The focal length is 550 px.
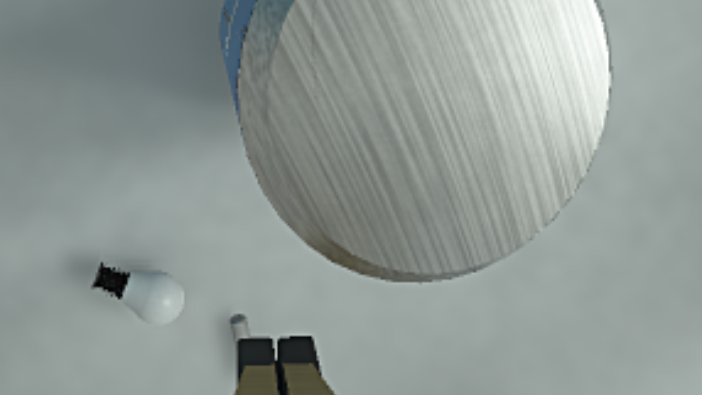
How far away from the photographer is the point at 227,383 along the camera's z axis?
0.24 meters

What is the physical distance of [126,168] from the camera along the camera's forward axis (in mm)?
191

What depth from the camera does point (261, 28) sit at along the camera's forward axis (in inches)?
2.84

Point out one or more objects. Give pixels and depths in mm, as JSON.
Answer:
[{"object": "can", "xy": [418, 77], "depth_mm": 78}, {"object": "bulb", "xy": [143, 293], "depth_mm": 192}]

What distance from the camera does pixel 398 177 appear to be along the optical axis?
0.08m

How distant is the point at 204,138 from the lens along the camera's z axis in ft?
0.64

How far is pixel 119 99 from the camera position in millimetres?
182
